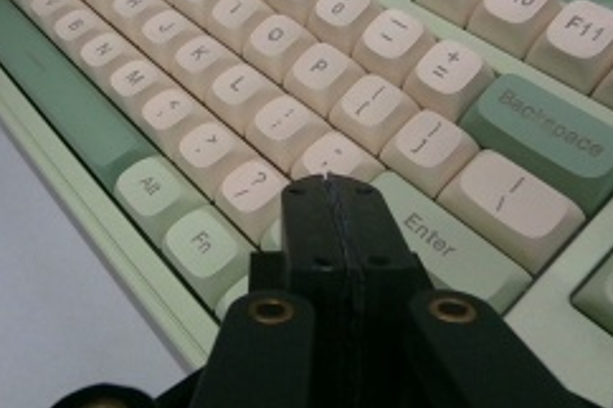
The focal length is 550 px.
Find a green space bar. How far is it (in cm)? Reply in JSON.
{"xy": [102, 135], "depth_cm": 15.9}
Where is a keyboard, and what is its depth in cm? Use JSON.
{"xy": [239, 41], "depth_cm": 16.9}
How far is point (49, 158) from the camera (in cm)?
16.7
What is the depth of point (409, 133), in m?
0.136
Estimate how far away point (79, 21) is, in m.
0.187
